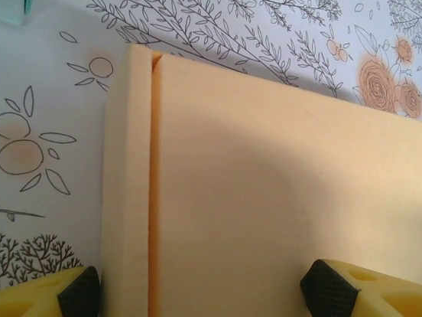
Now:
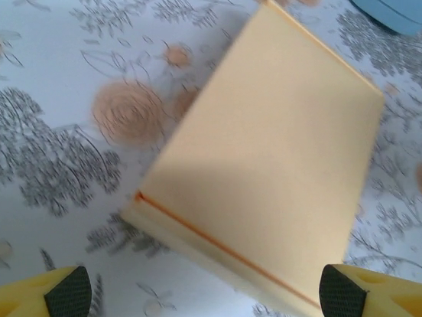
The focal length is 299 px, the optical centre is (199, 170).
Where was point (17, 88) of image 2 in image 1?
[54, 234]
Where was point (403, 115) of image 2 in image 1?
out of view
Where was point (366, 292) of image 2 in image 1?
on the gripper
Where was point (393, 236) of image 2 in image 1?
out of view
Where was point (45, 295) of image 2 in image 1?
on the gripper
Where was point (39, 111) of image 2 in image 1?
hidden
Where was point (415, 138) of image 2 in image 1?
out of view
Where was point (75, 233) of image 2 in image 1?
out of view
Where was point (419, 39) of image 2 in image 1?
out of view
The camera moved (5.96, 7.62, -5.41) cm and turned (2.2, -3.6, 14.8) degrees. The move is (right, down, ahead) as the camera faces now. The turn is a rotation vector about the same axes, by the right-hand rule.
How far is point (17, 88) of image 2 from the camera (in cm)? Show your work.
Same point in image 1: (54, 234)
Lens distortion: small
With the camera's turn undone = (54, 234) rotated by (-2.2, 3.6, -14.8) degrees = (97, 276)
Disparity in y = 276 − 88 = 188 px
Pixels from centre = 276 − 170 = 106 px
Depth = (focal length × move down − pixels from centre × move ahead) ÷ disparity = (299 × 7.62 − 106 × (-5.41)) ÷ 188 = (2278.38 − (-573.46)) ÷ 188 = 2851.84 ÷ 188 = 15.2 cm
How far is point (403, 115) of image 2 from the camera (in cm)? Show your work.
Same point in image 1: out of view, so can't triangulate
Estimated depth ≈ 27.1 cm
